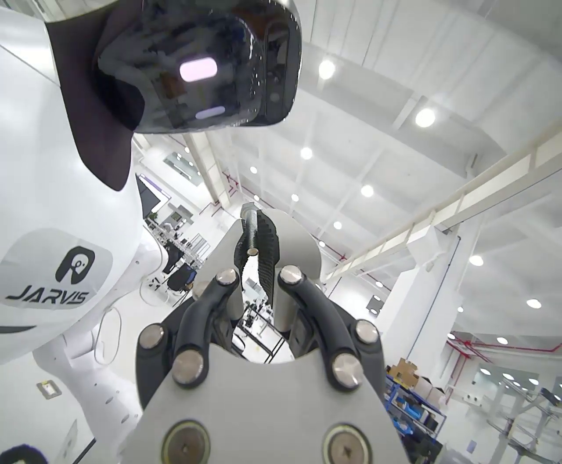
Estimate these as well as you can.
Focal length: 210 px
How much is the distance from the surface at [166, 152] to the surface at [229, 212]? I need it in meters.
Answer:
3.111 meters
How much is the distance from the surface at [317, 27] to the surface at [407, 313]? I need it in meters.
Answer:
5.618 meters
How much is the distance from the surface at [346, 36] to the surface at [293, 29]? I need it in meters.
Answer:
3.918 meters
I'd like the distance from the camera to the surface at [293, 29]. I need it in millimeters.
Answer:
201 millimeters
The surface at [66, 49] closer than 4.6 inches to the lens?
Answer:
No
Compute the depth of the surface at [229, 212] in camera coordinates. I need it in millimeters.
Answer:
7800 millimeters
